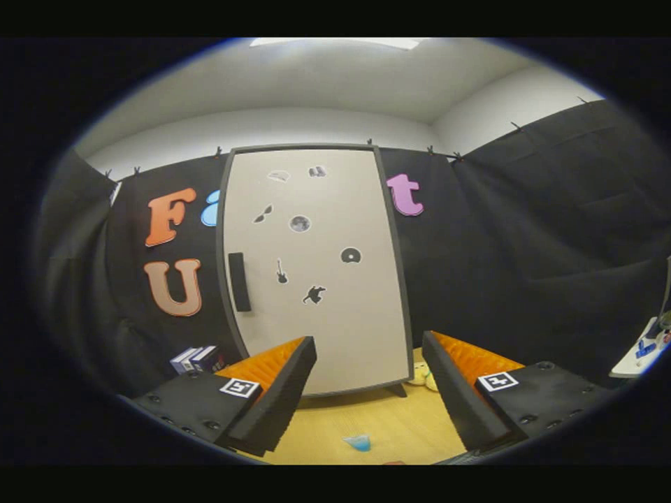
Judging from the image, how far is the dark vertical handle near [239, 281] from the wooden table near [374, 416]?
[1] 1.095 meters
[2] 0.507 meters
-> [2]
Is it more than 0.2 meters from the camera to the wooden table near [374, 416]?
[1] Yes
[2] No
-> [1]
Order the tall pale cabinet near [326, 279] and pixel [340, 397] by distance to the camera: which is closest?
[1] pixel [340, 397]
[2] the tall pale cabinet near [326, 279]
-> [2]
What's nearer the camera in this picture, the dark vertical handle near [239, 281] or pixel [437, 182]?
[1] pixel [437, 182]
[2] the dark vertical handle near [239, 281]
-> [2]
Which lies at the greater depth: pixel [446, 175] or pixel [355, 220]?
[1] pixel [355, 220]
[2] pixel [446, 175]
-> [2]
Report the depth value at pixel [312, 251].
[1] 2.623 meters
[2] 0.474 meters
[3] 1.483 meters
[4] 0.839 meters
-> [2]
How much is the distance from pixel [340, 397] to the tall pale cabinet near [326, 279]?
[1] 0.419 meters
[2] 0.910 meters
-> [1]
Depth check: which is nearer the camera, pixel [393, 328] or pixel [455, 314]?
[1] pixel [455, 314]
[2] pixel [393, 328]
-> [2]
